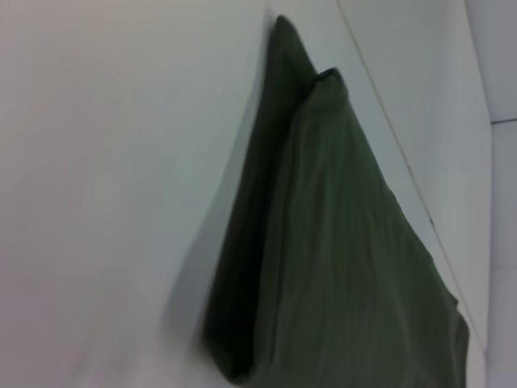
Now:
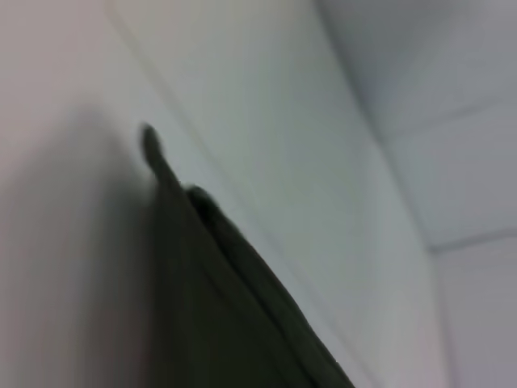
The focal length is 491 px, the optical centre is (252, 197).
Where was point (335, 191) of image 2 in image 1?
[416, 20]
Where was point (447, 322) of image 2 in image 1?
[489, 189]
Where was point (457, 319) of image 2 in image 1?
[500, 188]
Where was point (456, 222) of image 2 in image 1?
out of view
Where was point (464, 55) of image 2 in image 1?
out of view
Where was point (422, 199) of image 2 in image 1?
[494, 61]
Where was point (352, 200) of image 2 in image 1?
[429, 37]
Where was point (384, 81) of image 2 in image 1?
out of view
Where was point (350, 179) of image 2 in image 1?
[431, 14]
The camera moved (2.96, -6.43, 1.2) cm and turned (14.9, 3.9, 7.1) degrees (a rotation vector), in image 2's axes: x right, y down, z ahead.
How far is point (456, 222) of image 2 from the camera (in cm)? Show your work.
Same point in image 1: out of view, so can't triangulate
Depth ≈ 114.7 cm
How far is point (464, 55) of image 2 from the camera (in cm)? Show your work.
Same point in image 1: out of view, so can't triangulate
Depth ≈ 88.8 cm
